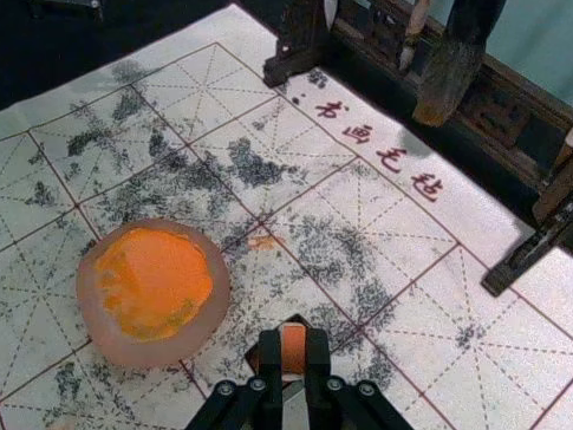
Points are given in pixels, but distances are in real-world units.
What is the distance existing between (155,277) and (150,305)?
0.02 m

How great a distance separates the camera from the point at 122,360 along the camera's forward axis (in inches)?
10.76

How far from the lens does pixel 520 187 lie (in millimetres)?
355

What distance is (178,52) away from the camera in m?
0.45

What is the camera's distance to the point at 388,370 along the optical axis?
28.1cm

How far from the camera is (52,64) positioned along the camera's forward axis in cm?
43.3

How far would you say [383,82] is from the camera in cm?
42.1

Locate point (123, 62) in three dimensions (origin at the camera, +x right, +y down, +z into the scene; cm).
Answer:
(-15.8, -14.8, 43.7)

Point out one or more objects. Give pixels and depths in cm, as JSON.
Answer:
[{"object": "block", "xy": [293, 346], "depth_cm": 15.5}]

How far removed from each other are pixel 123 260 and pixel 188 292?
0.05m

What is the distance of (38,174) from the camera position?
358 millimetres

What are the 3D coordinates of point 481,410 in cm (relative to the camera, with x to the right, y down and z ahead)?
(11.0, 11.0, 26.9)

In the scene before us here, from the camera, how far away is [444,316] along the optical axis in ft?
0.98

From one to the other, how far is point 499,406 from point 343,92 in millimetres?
270

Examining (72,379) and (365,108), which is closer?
(72,379)

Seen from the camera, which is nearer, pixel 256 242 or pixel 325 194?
pixel 256 242

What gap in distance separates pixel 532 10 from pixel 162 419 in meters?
0.40

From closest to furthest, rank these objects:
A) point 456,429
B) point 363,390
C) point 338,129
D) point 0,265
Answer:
1. point 363,390
2. point 456,429
3. point 0,265
4. point 338,129
